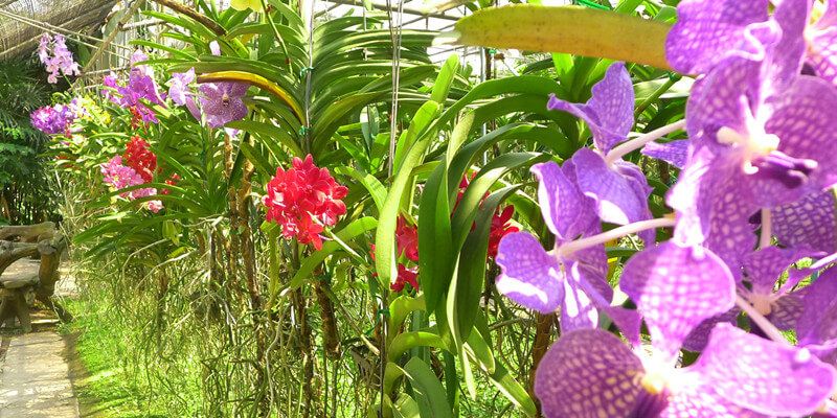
Operator: Actual length of the plant stem near (613, 235), please.
Robot: ~0.062 m
Operator: What's the 3D distance the purple orchid flower near (604, 169) to the plant stem near (613, 235)?
Robot: ~0.045 m
Operator: How wide is the plant stem near (613, 235), for grasping purposes?
Robot: ~0.005 m
Operator: Give me the range from the camera to the purple orchid flower near (604, 169).
Robot: ~0.534 m
